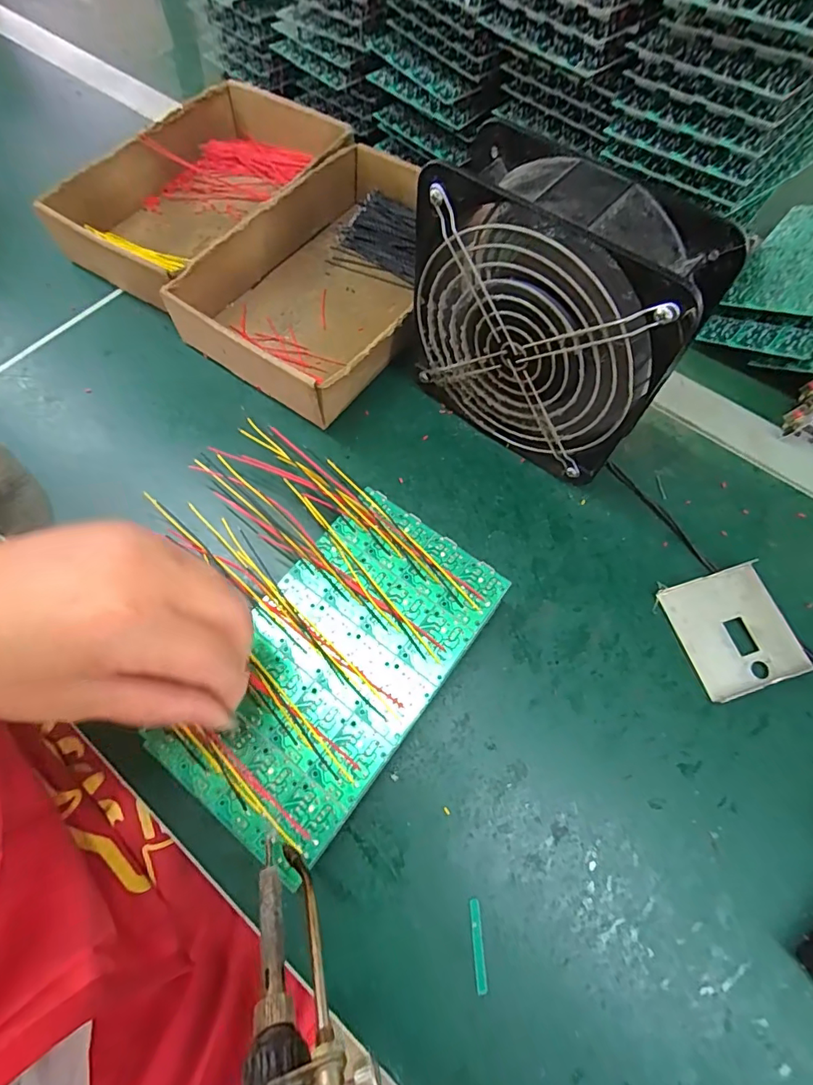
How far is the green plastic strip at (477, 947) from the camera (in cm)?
23.0
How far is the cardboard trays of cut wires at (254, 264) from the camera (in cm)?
40.1
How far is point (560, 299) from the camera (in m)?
0.26
